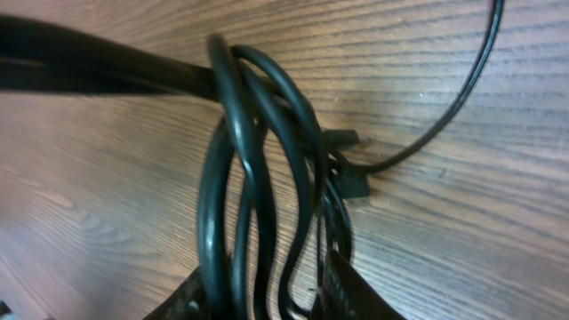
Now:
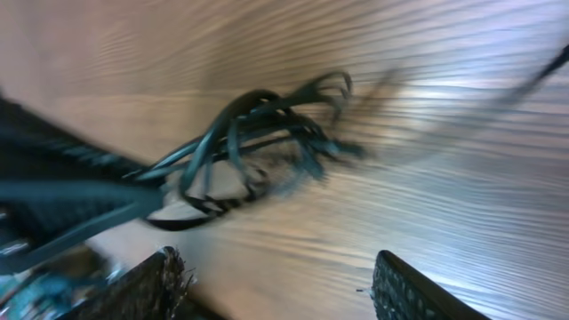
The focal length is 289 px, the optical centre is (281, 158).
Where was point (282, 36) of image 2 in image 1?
[314, 44]
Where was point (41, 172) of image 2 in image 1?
moved
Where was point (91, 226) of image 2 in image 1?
moved
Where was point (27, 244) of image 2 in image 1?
moved
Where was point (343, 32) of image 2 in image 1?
[414, 55]
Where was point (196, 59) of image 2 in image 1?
[178, 53]
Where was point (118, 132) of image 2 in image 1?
[45, 128]
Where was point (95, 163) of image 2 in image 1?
moved
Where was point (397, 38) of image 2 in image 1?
[503, 79]
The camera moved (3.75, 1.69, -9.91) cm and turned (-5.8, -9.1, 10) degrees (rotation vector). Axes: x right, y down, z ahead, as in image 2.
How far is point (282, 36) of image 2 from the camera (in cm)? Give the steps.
In image 1: (314, 44)
Lens distortion: small
Without the rotation = (314, 44) rotated by (5.8, 9.1, -10) degrees = (339, -3)
Parallax in x = 339 - 282 = 57 px
Pixels from centre = 339 - 281 = 58 px
Depth = (focal length * move right - pixels from centre * move ahead) / parallax = (289 * 3.75 - 58 * (-9.91)) / 57 = (1083.75 - (-574.78)) / 57 = 1658.53 / 57 = 29.1 cm
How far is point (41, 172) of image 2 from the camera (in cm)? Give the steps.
In image 1: it moved, so can't triangulate
Depth by eye ≈ 11.2 cm
